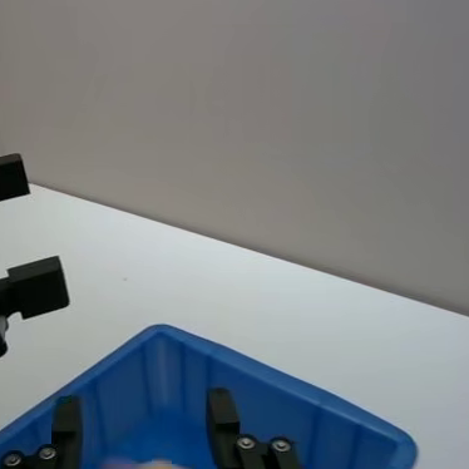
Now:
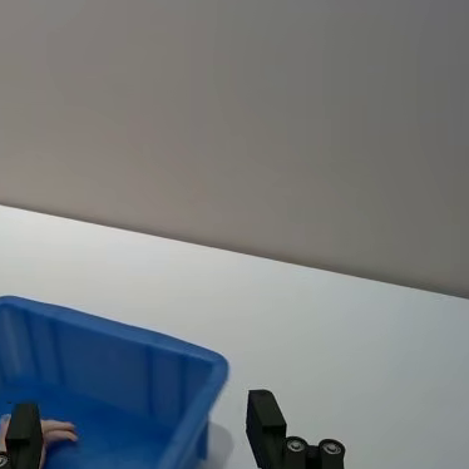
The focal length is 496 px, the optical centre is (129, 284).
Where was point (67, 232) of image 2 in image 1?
[222, 257]
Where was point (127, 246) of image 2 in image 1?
[286, 279]
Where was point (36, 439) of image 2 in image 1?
on the gripper
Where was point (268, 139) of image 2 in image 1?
out of view
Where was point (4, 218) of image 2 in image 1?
[159, 236]
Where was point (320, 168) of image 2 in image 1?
out of view
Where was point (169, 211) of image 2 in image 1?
[339, 246]
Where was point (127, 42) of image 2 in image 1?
[315, 62]
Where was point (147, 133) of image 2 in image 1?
[324, 160]
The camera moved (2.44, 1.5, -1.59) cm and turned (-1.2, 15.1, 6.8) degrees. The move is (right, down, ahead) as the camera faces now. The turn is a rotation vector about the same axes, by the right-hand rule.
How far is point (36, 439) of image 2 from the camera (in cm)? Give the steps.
In image 1: it moves with the camera, so can't triangulate
Depth by eye ≈ 16.4 cm
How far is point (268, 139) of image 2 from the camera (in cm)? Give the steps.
In image 1: out of view, so can't triangulate
Depth by eye ≈ 46.5 cm
